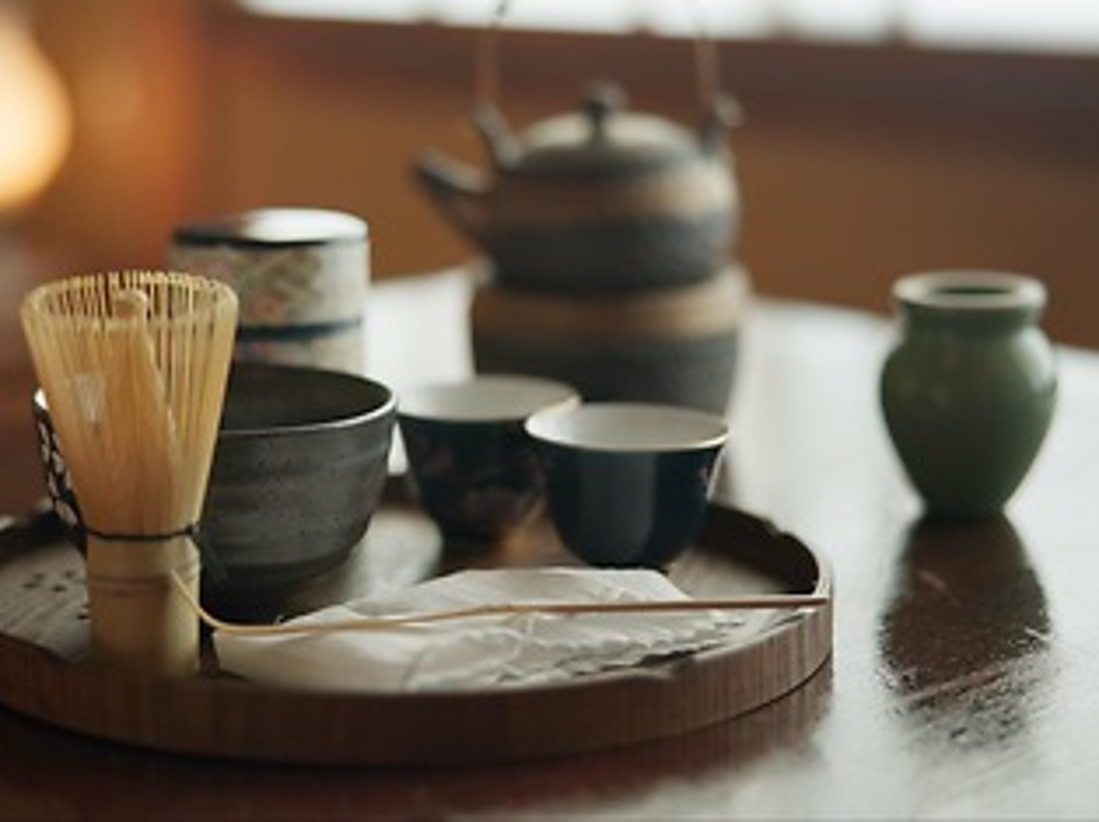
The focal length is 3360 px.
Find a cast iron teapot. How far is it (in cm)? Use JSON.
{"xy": [596, 197], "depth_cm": 146.9}
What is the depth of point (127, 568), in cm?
109.6
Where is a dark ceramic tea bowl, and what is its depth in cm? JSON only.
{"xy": [278, 480], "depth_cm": 115.1}
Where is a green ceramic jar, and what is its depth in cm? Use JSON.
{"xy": [967, 386], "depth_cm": 135.6}
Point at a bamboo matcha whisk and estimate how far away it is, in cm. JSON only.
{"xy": [138, 442], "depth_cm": 107.1}
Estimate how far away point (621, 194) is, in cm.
146.9
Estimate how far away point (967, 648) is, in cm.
117.9
